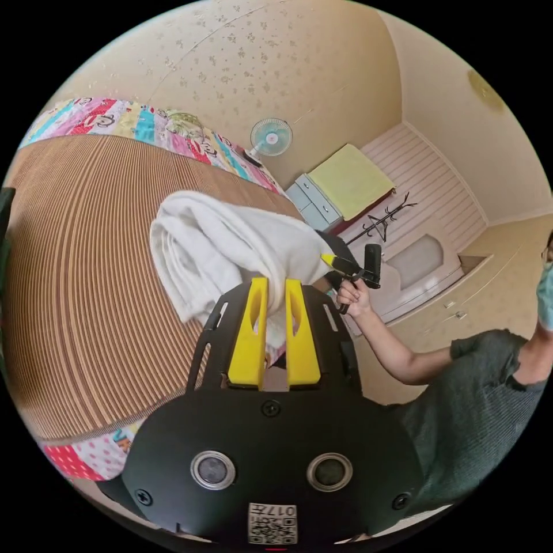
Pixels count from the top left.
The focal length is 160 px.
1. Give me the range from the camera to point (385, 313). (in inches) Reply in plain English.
From the lens, point (385, 313) is about 85.9 in away.
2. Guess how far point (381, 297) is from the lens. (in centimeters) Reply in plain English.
The distance between the lens and point (381, 297) is 218.0 cm.
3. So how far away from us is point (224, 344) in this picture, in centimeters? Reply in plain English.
The z-distance from the camera to point (224, 344) is 7.3 cm.
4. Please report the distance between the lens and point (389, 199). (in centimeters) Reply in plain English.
Measured from the camera, point (389, 199) is 180.6 cm away.
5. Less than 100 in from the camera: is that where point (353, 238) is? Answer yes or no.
Yes
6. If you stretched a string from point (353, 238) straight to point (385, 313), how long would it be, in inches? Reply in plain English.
The 3D distance between point (353, 238) and point (385, 313) comes to 49.5 in.
